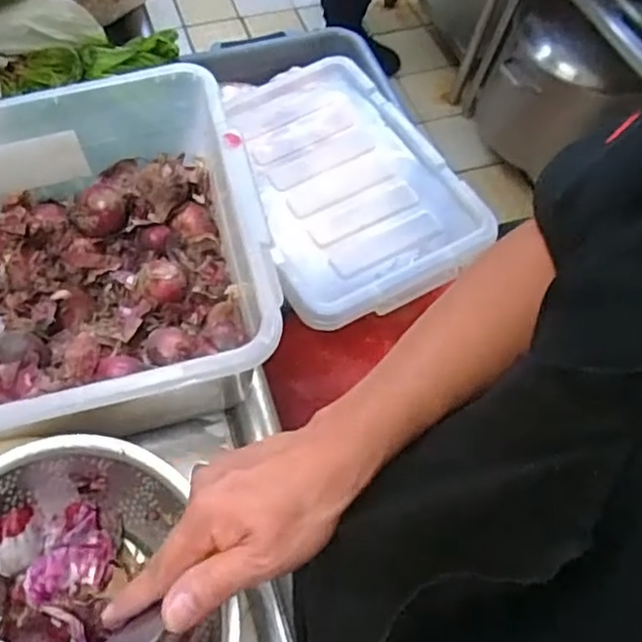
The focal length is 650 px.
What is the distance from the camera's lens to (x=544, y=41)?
4.843 feet

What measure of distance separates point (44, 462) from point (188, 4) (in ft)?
6.030

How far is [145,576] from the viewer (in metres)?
0.391

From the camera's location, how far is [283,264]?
86.3cm

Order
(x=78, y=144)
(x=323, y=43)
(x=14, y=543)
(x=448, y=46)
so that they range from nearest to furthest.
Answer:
(x=14, y=543) < (x=78, y=144) < (x=323, y=43) < (x=448, y=46)

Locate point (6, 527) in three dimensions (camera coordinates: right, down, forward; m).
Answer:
(-0.229, 0.146, 0.475)

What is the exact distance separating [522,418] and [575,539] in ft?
0.201

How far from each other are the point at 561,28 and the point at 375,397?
1403 millimetres

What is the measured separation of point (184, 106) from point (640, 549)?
0.522 meters

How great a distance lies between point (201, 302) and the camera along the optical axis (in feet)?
1.941

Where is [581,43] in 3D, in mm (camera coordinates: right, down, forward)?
(590, -641, 1466)

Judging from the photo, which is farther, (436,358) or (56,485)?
(56,485)

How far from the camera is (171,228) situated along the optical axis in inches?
25.15

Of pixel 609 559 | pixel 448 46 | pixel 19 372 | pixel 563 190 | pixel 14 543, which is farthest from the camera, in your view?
pixel 448 46

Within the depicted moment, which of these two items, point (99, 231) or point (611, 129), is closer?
point (611, 129)

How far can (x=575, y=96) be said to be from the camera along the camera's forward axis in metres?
1.450

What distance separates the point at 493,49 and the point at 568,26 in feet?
1.066

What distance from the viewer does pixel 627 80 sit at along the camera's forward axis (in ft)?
4.669

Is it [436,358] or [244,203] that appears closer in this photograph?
[436,358]

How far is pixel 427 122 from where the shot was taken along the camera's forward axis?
1.898 meters

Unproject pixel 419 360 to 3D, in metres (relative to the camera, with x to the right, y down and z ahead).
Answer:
(0.061, 0.022, 0.437)

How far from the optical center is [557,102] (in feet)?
4.840

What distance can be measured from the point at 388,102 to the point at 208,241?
0.497 meters
